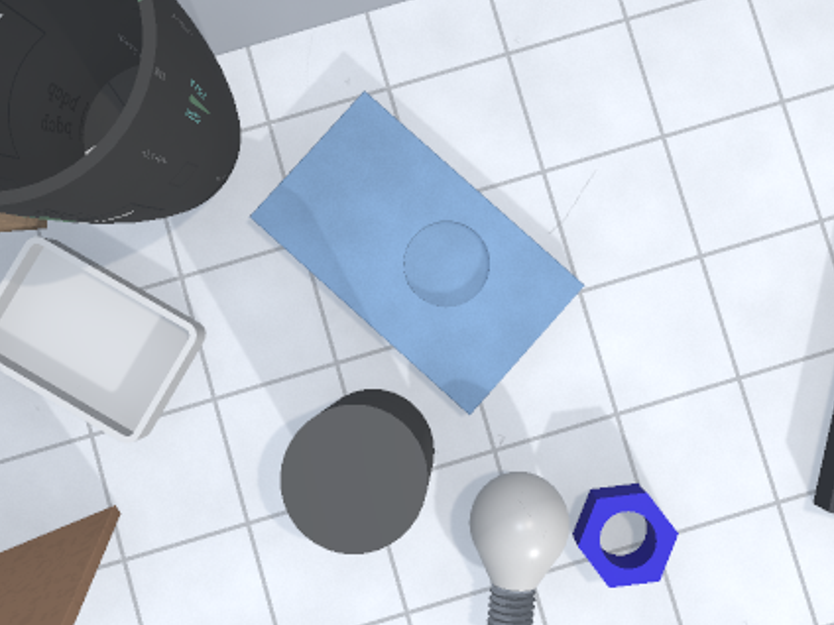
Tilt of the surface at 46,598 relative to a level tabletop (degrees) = 67
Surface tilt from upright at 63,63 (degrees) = 9
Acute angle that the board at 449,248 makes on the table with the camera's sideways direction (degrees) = 42
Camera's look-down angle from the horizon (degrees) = 87
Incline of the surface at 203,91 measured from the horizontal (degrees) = 87
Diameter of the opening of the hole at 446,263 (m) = 0.03
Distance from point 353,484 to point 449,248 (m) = 0.10
